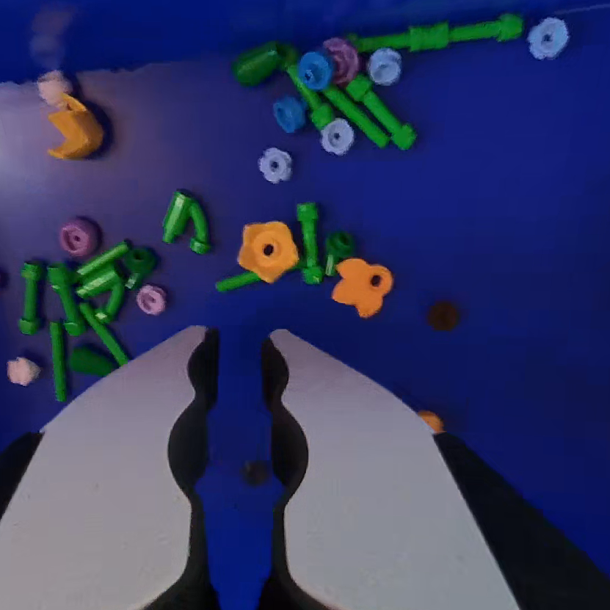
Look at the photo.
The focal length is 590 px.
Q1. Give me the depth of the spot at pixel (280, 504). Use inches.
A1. 3.1 in

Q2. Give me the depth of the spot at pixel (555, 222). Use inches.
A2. 6.2 in

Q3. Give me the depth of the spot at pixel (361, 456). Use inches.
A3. 3.5 in

